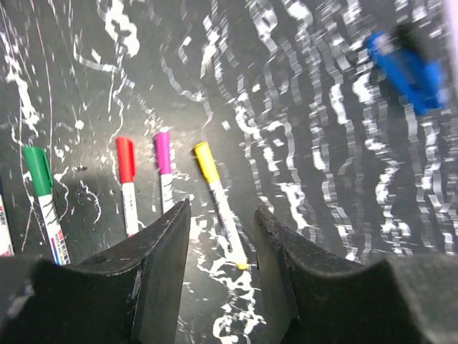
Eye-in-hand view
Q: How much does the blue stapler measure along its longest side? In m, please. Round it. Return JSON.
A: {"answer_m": 0.14}
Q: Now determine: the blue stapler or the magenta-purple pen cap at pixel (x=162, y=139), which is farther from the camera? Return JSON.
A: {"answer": "blue stapler"}
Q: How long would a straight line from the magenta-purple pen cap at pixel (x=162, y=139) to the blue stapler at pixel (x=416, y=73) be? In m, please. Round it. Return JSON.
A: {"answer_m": 0.36}
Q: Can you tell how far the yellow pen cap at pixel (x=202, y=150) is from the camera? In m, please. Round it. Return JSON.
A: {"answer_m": 0.28}
